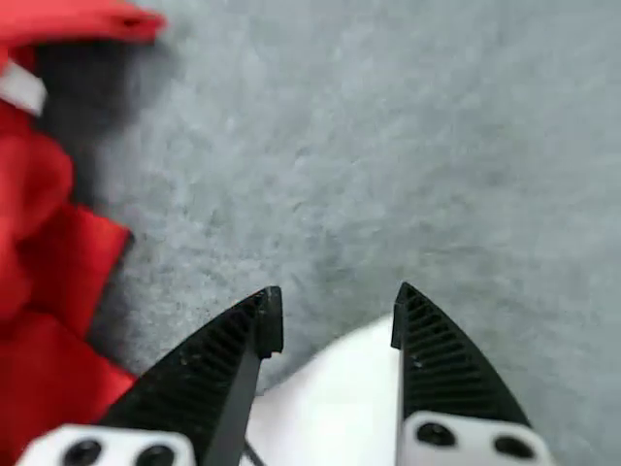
The z-distance from the camera to the red shirt at x=39, y=292 is 153 mm.
The z-distance from the camera to the surface at x=163, y=260 is 161 mm.
The surface at x=592, y=29 has a depth from the camera of 184 mm.
Measured from the camera, the surface at x=549, y=137 is 175 mm away.
